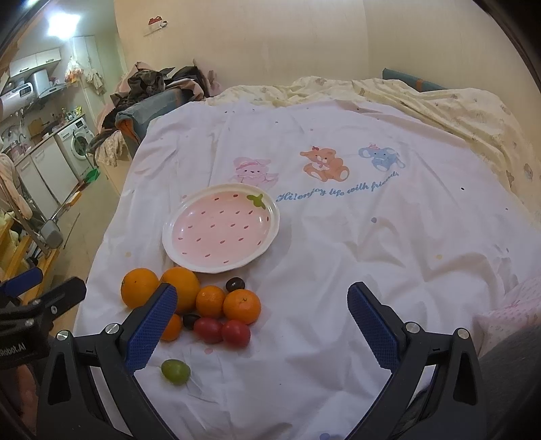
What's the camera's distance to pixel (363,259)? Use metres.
Pixel (363,259) has a depth from the camera of 0.271 metres.
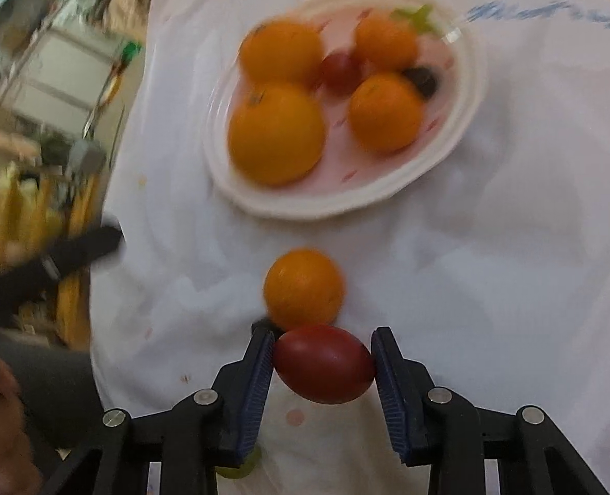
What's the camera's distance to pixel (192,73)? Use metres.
Pixel (192,73) has a depth from the camera of 0.270 metres.
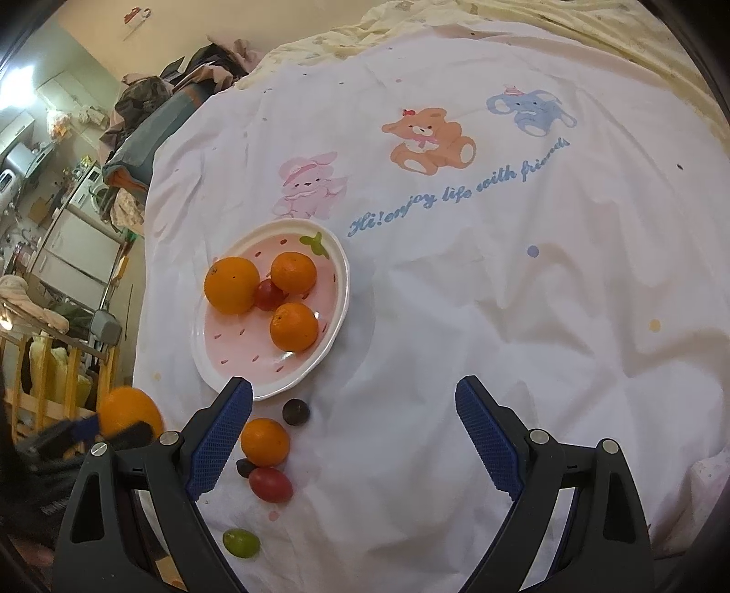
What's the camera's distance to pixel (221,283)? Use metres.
Pixel (221,283) has a depth from the camera of 0.262 metres.
